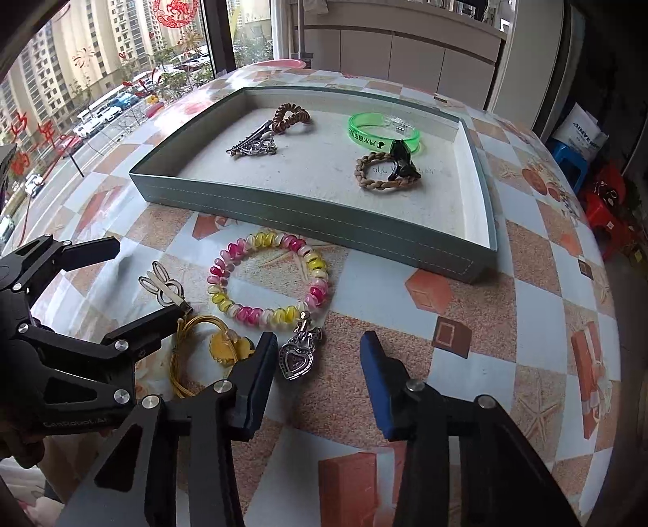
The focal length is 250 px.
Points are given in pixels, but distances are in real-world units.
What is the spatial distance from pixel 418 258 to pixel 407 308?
3.1 centimetres

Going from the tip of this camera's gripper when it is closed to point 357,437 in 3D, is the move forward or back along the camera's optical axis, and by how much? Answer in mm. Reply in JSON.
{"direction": "back", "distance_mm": 27}

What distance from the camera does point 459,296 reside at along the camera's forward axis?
0.14 meters

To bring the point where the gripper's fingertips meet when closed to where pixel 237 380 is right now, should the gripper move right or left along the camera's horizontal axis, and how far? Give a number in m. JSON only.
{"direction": "left", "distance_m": 0.030}

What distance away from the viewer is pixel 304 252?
0.15 m

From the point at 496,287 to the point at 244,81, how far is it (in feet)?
1.71

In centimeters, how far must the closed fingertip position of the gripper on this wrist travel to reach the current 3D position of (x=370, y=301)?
3.8

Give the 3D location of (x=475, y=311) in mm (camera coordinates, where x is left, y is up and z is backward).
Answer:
(-100, -22, -134)

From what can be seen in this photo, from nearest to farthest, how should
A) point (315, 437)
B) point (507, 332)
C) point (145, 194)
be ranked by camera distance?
point (315, 437)
point (507, 332)
point (145, 194)

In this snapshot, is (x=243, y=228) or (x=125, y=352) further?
(x=243, y=228)

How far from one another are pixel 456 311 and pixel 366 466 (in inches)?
3.99

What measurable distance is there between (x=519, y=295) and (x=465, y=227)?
6.7 cm

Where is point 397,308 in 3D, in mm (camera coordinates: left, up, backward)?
(-46, -18, -137)

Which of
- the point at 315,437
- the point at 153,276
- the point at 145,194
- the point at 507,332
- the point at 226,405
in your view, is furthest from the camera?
the point at 145,194

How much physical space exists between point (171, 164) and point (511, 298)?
1.066 feet

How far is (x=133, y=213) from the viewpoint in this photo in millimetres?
186

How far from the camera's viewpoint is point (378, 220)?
0.418 ft

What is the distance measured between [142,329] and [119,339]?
0.050 feet

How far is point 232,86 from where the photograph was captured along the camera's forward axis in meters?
0.35

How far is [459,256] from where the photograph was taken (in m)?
0.13

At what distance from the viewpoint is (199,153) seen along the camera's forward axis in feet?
0.74

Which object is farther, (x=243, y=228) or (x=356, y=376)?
(x=243, y=228)

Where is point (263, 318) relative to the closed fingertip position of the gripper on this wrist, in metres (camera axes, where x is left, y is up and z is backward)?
(0.029, 0.015, 0.003)

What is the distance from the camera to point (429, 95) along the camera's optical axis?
0.34 metres

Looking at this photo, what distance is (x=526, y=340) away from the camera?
120 millimetres

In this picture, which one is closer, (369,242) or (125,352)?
(125,352)

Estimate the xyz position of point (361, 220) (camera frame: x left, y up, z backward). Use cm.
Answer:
(-2.4, 3.1, -13.2)
